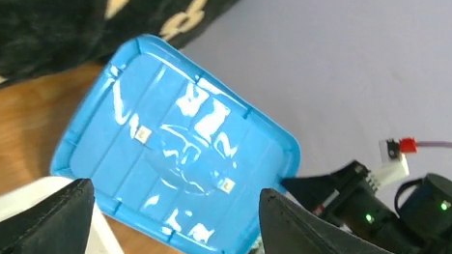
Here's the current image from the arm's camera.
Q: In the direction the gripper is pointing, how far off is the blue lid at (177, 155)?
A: approximately 23.5 centimetres
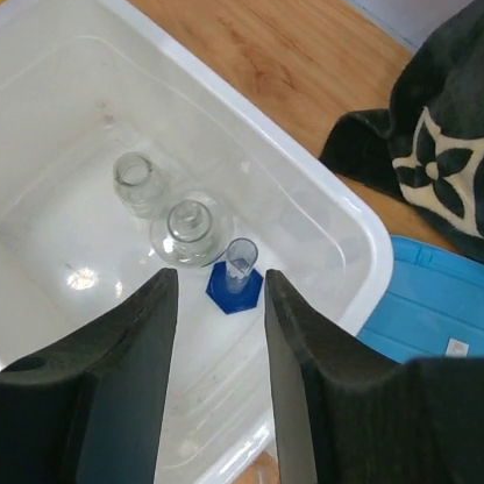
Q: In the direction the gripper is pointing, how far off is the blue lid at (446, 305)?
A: approximately 14.6 centimetres
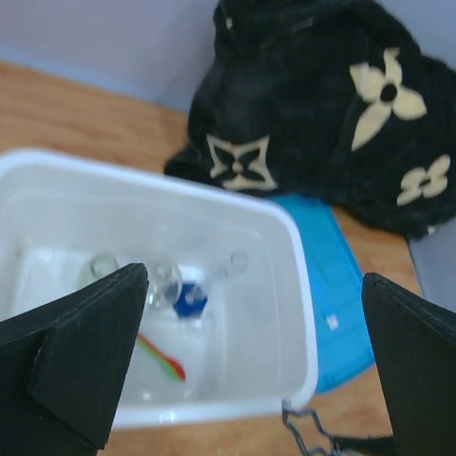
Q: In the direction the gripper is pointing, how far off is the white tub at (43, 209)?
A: approximately 18.1 centimetres
